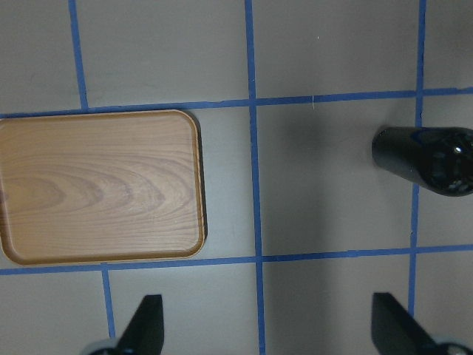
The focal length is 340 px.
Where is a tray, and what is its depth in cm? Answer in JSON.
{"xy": [106, 186], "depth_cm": 51.4}
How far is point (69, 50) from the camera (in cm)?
48.2
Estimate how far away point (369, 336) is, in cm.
56.0
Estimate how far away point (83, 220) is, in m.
0.522
